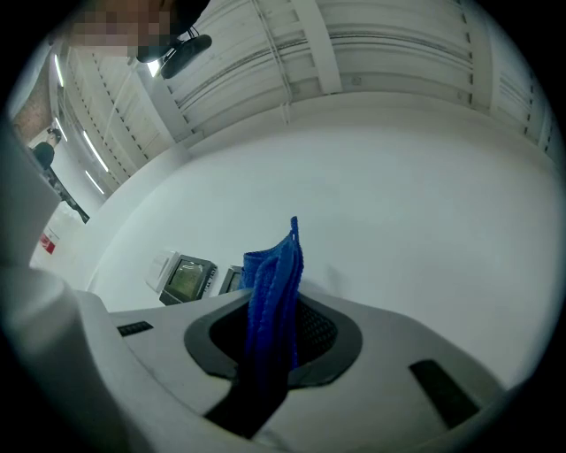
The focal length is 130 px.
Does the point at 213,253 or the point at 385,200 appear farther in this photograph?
the point at 213,253

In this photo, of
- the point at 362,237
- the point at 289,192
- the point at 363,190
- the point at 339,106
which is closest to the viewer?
the point at 362,237

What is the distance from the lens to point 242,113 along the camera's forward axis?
1.104 metres

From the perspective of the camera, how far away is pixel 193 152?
1.175 m

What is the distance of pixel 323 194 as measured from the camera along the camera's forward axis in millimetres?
198

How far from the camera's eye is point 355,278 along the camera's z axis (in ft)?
0.344

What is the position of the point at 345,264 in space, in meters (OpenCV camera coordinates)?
(0.058, 0.037, 0.117)

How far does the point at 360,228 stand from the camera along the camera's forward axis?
5.35 inches

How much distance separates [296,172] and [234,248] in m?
0.199

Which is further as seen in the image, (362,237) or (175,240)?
(175,240)

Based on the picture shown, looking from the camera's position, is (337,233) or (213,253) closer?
(337,233)

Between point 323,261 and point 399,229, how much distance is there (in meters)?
0.090

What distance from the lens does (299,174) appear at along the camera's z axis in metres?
0.264

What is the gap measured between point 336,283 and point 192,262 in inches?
7.81

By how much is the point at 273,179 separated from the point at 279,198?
0.079 metres

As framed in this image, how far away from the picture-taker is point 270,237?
0.573 ft

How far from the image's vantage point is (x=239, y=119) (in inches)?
45.27

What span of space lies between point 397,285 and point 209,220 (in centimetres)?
31.2

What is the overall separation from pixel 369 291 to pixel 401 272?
0.036m

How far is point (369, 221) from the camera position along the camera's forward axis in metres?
0.138

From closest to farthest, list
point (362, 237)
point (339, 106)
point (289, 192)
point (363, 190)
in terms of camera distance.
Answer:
1. point (362, 237)
2. point (363, 190)
3. point (289, 192)
4. point (339, 106)

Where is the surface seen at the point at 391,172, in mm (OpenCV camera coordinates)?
(178, -86, 178)

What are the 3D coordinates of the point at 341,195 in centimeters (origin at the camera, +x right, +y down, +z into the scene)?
(8.3, -4.1, 18.1)
